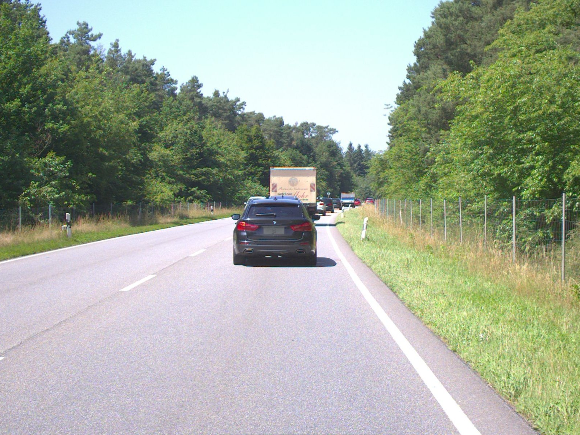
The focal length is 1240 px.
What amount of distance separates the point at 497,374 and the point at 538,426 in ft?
6.34

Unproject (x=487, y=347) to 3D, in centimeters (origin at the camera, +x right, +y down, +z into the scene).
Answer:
(189, 124, 1193)

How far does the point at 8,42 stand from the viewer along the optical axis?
62.7 metres

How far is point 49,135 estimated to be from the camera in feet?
201

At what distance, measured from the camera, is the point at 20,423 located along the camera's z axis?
8.23 m

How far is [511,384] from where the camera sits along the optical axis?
9659mm

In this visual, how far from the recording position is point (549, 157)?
38.9 metres

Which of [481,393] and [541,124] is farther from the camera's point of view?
[541,124]

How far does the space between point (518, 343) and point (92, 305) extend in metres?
7.33

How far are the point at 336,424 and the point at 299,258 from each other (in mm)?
18457

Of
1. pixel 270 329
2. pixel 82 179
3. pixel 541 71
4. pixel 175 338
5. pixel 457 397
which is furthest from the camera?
pixel 82 179

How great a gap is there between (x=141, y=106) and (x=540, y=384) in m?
62.2

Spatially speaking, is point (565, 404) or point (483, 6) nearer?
point (565, 404)

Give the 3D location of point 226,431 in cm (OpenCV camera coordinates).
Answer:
(-41, 138, 809)

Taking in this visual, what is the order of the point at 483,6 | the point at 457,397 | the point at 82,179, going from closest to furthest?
1. the point at 457,397
2. the point at 82,179
3. the point at 483,6

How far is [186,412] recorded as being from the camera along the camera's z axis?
8.86 m

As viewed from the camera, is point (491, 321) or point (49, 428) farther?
point (491, 321)

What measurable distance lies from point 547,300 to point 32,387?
8617 mm

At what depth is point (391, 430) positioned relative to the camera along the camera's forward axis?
8.20 metres

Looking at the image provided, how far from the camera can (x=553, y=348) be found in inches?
470

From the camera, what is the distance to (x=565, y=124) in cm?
3756

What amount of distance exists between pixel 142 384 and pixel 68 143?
53.6 metres

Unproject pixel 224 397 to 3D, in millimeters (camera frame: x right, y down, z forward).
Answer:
(-501, 1364, 9489)
